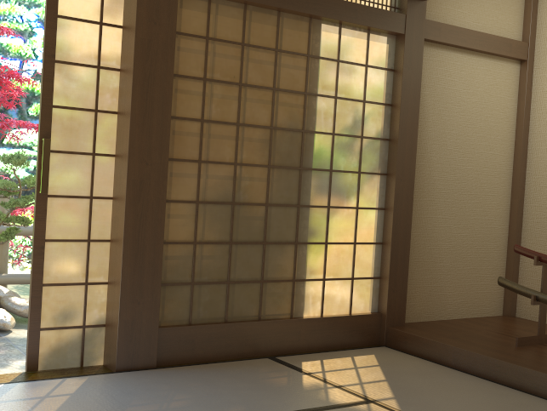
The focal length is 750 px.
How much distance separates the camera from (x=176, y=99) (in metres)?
4.48

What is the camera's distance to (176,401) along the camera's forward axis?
3.81m

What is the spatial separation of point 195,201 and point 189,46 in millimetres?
932

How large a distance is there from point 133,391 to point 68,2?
7.08 ft

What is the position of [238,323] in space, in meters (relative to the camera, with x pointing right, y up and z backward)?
(-0.22, -0.75, -4.78)

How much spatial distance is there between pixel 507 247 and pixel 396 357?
1.74 m

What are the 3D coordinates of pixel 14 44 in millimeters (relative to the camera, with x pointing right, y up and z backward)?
(-3450, 2145, -9995)

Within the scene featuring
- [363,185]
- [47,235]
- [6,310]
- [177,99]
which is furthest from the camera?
[6,310]

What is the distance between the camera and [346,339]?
17.4 feet

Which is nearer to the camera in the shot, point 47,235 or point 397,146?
point 47,235

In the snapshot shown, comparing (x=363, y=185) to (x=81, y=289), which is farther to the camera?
(x=363, y=185)

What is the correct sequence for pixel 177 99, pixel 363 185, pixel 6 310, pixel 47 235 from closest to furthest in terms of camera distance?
pixel 47 235
pixel 177 99
pixel 363 185
pixel 6 310

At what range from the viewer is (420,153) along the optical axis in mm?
5609

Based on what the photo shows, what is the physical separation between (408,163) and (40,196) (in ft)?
8.58

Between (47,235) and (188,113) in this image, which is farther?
(188,113)

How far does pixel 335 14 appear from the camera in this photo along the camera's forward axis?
4990 millimetres

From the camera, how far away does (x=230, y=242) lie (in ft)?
15.6

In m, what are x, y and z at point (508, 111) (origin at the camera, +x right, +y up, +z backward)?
(1.90, 0.76, -6.12)

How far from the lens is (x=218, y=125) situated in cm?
465

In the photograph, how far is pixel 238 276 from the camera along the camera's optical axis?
4810mm

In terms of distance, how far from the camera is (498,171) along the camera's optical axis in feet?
20.0

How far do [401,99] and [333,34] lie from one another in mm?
700

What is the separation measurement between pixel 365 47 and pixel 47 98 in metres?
2.26
